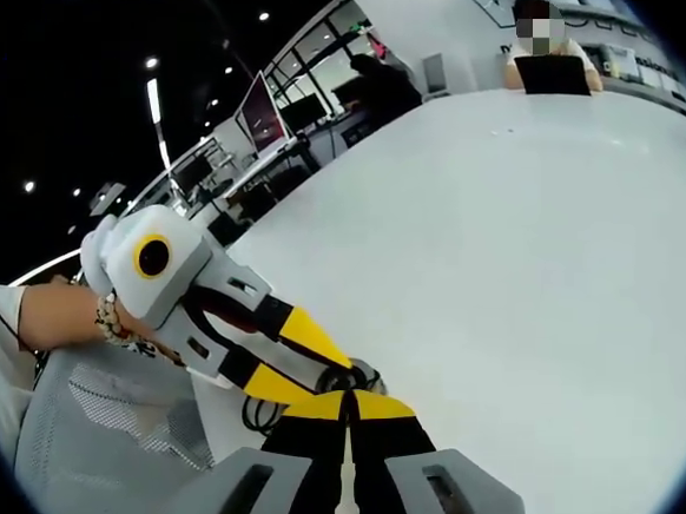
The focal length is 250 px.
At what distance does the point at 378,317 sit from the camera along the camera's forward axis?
0.183 meters

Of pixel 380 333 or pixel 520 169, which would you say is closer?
pixel 380 333

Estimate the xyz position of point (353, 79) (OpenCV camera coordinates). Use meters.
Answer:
(0.122, -2.458, 2.809)

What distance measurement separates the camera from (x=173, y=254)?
13.1 cm

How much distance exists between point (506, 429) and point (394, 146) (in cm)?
54.8

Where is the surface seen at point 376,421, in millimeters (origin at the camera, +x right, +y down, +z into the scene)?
(11, 57, 72)

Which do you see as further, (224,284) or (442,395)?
(224,284)

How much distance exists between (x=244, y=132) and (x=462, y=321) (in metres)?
6.088

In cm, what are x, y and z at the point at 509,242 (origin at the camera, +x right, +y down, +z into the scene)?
(13.4, -1.3, 16.8)

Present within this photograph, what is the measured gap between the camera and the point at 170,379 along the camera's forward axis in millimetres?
236

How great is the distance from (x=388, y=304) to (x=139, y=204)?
20.175 feet

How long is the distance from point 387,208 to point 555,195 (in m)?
0.202

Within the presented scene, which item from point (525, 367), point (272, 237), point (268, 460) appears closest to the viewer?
point (268, 460)

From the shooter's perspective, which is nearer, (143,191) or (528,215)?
(528,215)

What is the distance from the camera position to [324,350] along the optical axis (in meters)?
0.137

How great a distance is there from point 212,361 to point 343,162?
58.1 centimetres

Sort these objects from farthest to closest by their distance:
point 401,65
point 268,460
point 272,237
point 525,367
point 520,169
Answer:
1. point 401,65
2. point 272,237
3. point 520,169
4. point 525,367
5. point 268,460

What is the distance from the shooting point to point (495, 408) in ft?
0.304

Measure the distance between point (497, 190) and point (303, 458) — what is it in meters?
0.277

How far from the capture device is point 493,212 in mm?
202

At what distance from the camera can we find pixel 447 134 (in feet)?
1.405

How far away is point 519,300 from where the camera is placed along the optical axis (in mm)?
130

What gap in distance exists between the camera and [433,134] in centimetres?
46.6
